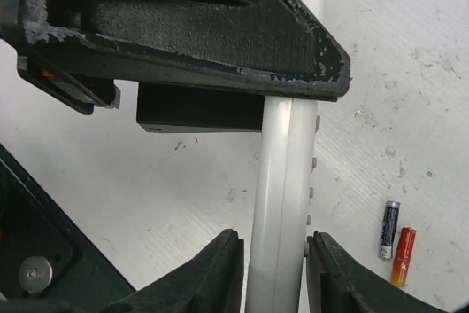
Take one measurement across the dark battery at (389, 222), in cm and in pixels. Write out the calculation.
Physical size ≈ 4.2 cm
Endpoints: (384, 259), (393, 201)
Size in the image = √((393 − 384)² + (259 − 201)²) = 59 px
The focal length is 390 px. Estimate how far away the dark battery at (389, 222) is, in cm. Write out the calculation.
Depth = focal length × physical size / size in the image = 390 × 4.2 / 59 = 27.8 cm
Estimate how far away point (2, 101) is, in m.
0.349
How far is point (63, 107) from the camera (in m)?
0.339
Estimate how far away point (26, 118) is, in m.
0.343
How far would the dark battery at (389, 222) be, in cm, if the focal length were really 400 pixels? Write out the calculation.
Depth = focal length × physical size / size in the image = 400 × 4.2 / 59 = 28.5 cm
